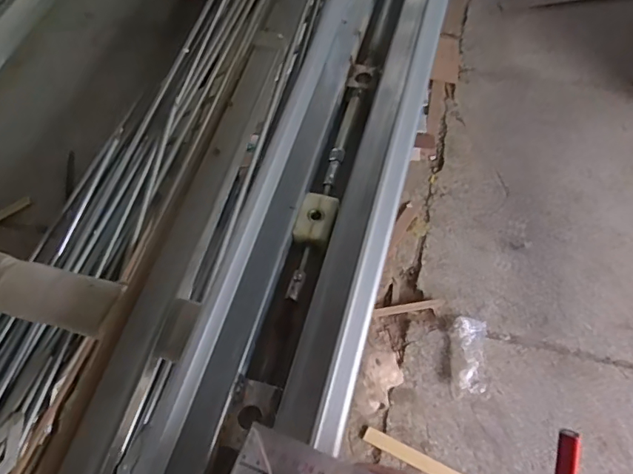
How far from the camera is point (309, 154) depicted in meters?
0.647

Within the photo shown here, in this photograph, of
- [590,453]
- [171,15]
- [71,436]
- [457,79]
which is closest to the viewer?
[71,436]

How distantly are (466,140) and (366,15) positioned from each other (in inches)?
49.03

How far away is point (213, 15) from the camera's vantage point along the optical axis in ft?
5.894

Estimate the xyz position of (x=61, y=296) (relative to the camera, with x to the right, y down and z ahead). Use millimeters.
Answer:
(-362, 84, 670)

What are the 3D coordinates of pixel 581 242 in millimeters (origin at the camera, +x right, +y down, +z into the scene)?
(915, 21, 1662)

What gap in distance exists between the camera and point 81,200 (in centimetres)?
139.2

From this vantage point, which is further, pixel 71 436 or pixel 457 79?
pixel 457 79

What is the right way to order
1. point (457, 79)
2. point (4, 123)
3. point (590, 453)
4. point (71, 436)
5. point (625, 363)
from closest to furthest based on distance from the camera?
point (71, 436)
point (590, 453)
point (625, 363)
point (4, 123)
point (457, 79)

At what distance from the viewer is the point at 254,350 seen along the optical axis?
1.753 feet

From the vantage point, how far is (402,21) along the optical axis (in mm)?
793

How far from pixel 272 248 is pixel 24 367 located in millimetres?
919

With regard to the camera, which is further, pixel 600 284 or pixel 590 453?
pixel 600 284

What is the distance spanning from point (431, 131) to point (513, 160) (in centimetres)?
33.4

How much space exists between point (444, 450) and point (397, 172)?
1020 mm

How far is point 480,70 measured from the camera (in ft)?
6.903

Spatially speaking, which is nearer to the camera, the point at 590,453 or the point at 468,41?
the point at 590,453

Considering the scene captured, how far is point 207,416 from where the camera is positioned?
0.493m

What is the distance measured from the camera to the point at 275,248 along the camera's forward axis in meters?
0.579

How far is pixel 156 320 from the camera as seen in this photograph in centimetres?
63.0

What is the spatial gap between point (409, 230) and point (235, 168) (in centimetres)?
108.1

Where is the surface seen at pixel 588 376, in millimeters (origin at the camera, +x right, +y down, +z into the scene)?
(815, 420, 1429)

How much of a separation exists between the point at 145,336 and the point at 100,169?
0.955 m
